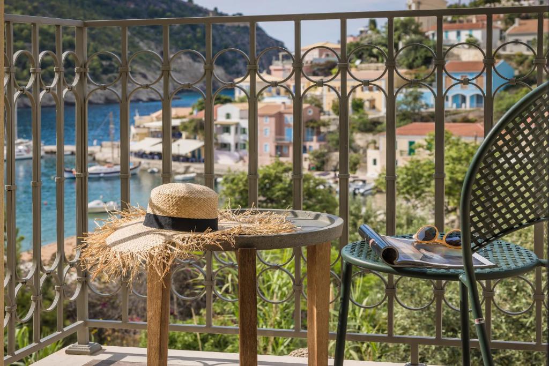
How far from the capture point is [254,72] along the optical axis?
75.7 inches

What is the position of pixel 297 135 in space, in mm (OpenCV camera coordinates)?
(69, -144, 1888)

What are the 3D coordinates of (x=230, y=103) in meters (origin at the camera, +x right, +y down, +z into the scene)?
(-1.74, -3.14, 24.38)

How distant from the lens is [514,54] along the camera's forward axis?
2317 centimetres

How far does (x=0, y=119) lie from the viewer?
1139mm

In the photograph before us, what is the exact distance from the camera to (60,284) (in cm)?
197

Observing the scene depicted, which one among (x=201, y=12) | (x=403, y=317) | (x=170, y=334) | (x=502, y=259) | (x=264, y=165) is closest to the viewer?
(x=502, y=259)

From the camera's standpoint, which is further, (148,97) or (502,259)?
(148,97)

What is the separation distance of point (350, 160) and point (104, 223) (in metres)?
21.4

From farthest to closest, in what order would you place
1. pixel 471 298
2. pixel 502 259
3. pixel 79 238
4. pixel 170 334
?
pixel 170 334 → pixel 79 238 → pixel 502 259 → pixel 471 298

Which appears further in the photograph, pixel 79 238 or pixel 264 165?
pixel 264 165

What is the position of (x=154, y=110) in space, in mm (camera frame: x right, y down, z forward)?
(-4742, -2864, 24516)

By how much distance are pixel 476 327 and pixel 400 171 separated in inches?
795

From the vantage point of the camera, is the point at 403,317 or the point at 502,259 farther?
the point at 403,317

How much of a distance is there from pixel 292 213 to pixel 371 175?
22196mm

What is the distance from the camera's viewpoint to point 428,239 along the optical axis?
141cm

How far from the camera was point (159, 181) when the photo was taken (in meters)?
23.7

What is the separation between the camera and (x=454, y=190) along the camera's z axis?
19547 millimetres

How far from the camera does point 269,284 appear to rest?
5504mm

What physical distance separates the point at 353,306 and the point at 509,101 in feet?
52.2

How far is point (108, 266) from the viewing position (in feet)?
4.18

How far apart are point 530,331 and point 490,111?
260 inches

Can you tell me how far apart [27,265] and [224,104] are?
37.3 ft
